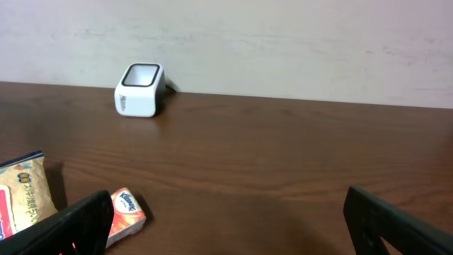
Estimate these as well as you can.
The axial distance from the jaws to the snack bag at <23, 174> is 6 in.
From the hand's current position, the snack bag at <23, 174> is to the left.
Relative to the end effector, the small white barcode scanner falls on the left.
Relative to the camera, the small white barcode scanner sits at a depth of 19 in.
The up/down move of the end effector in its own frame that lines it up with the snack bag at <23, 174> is 4 in down.
